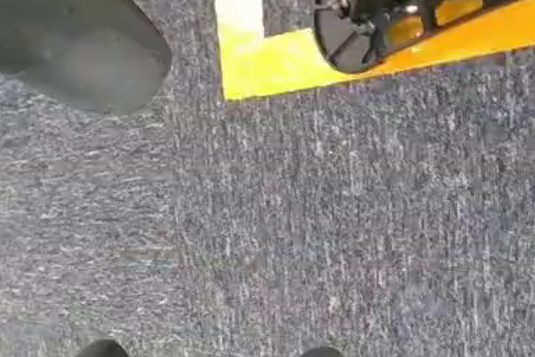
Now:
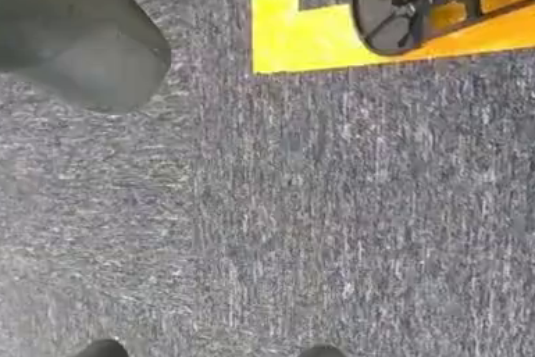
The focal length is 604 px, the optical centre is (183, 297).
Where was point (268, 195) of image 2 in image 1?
[248, 216]
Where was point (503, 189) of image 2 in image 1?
[475, 192]
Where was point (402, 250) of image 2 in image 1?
[383, 260]
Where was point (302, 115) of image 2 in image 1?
[275, 137]
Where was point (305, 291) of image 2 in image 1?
[291, 308]
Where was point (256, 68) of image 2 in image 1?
[227, 95]
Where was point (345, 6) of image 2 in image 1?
[307, 29]
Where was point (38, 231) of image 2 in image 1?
[23, 272]
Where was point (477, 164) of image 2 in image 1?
[448, 170]
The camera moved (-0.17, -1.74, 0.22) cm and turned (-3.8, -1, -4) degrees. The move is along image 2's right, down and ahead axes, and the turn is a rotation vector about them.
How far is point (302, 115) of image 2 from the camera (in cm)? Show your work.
Match in image 1: (275, 137)
Lens distortion: small
With the camera's turn undone = (275, 137) rotated by (3.8, 1, 4) degrees = (300, 100)
Disparity in y = 100 - 115 = -15 px
Pixels from centre = 100 - 297 = -197 px
Depth = (focal length * move down - pixels from centre * move ahead) / disparity = (604 * (-1.74) - (-197) * 0.22) / (-15) = (-1050.96 - (-43.34)) / (-15) = -1007.62 / (-15) = 67.2 cm
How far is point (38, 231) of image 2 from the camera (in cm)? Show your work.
Match in image 1: (23, 272)
Lens distortion: small
With the camera's turn undone = (23, 272) rotated by (3.8, 1, 4) degrees = (37, 221)
Disparity in y = 221 - 231 = -10 px
Pixels from centre = 221 - 297 = -76 px
Depth = (focal length * move down - pixels from centre * move ahead) / disparity = (604 * (-1.74) - (-76) * 0.22) / (-10) = (-1050.96 - (-16.72)) / (-10) = -1034.24 / (-10) = 103.4 cm
